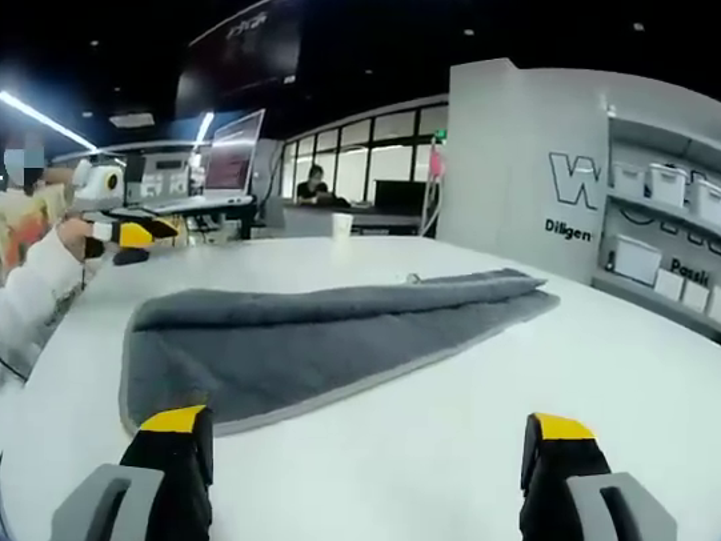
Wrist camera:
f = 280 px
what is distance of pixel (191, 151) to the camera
6.12 m
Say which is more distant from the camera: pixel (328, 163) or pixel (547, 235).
pixel (328, 163)
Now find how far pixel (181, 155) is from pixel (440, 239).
7.05 m
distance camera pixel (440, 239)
2.90 m
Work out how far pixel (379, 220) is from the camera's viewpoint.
2.67 m
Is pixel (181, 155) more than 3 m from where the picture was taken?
yes
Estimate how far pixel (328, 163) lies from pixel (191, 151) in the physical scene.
4.07 m
